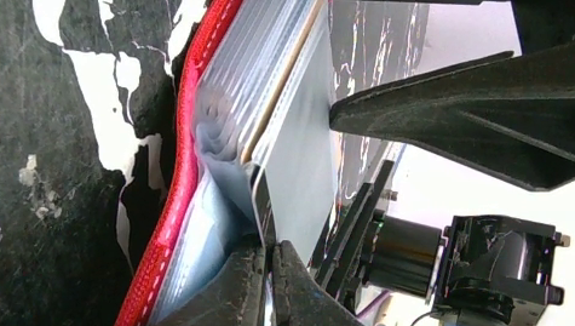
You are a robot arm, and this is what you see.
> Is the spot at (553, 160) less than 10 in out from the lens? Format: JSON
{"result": true}
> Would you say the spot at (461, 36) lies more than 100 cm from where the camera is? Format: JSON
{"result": false}
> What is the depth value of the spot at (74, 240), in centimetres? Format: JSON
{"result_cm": 9.6}
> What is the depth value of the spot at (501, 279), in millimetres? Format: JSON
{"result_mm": 380}
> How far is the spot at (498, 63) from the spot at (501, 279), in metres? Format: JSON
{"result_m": 0.281}
